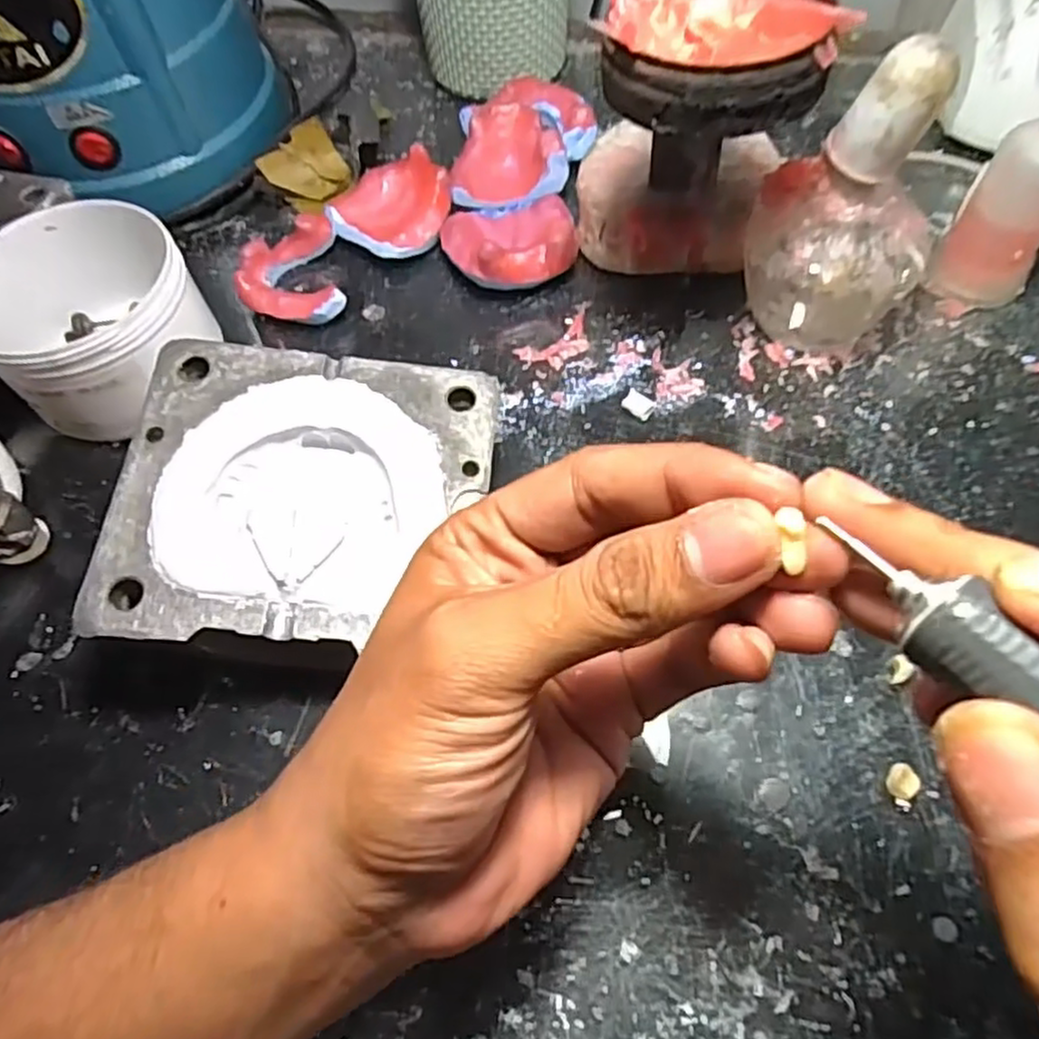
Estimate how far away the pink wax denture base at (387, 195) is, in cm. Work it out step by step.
Opposite edges: (355, 245), (446, 170)
Physical size ≈ 6.3 cm
Apparent size = sqrt((446 - 355)^2 + (245 - 170)^2) = 118 px
Focal length ≈ 710 px
Depth = focal length * physical size / apparent size = 710 * 6.3 / 118 = 37.9 cm
